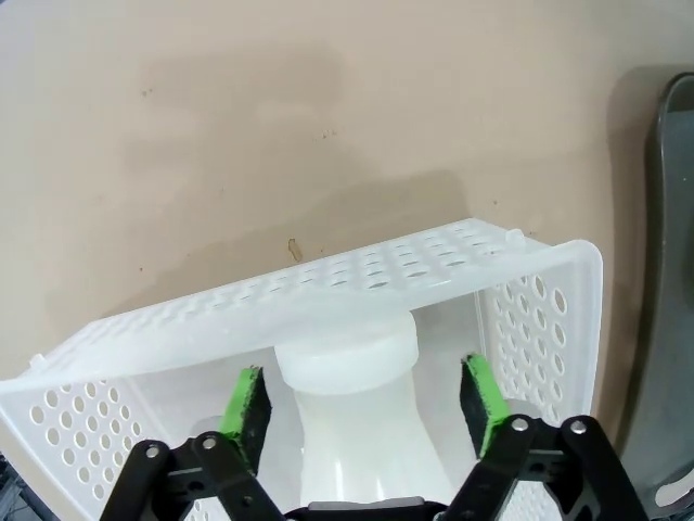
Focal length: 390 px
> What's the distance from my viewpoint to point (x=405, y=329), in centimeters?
Close to 12.4 centimeters.
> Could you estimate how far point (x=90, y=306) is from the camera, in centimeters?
15.8 centimeters or so.
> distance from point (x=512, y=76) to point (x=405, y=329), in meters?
The distance is about 0.107 meters.
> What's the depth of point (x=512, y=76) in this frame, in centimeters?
13.4 centimeters.
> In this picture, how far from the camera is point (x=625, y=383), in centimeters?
I'd estimate 19.4 centimeters.
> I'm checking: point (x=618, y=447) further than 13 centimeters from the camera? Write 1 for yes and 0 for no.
1
